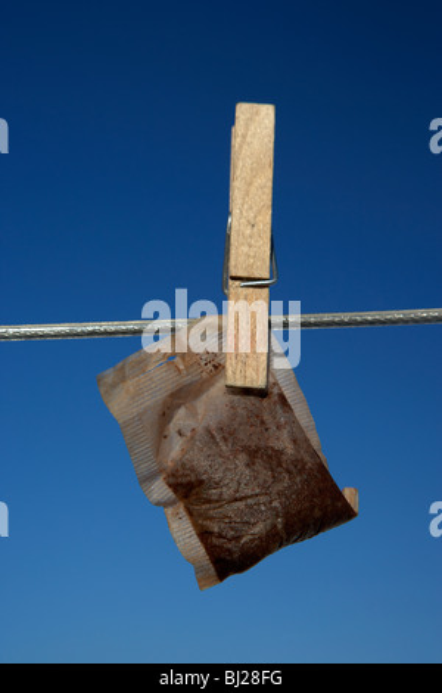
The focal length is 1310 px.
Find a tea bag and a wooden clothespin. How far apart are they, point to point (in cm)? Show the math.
Tea bag: pixel (224, 456), depth ≈ 33.8 cm
Wooden clothespin: pixel (248, 245), depth ≈ 32.4 cm
Gap across the image ≈ 5.4 cm
Depth gap = 33.8 − 32.4 = 1.4 cm
Straight-line distance = √(gap across the image² + depth gap²) = √(5.4² + 1.4²) = 5.6 cm
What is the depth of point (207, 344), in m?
0.346
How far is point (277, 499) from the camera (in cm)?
33.8
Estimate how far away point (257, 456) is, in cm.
34.0
